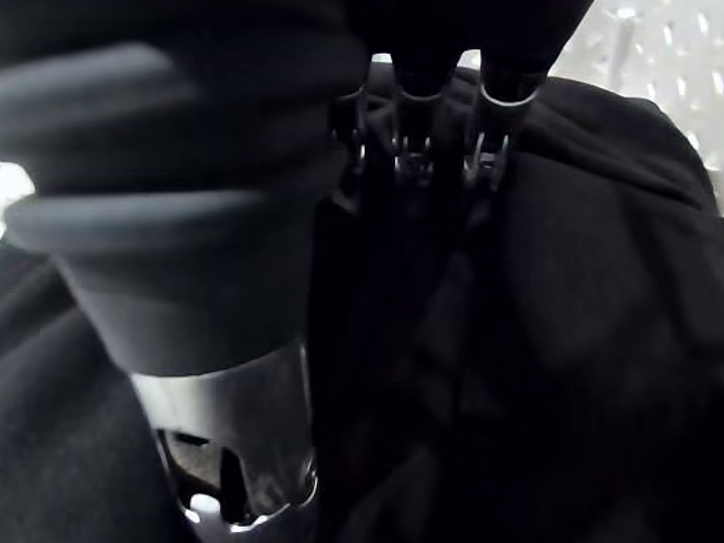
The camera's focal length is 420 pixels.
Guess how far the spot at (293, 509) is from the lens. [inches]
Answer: 2.7in
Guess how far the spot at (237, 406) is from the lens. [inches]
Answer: 2.4in
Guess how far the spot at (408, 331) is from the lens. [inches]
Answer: 4.5in
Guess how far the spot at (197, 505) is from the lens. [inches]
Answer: 2.5in
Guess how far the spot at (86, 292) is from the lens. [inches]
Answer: 2.5in
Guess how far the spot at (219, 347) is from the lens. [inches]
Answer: 2.4in
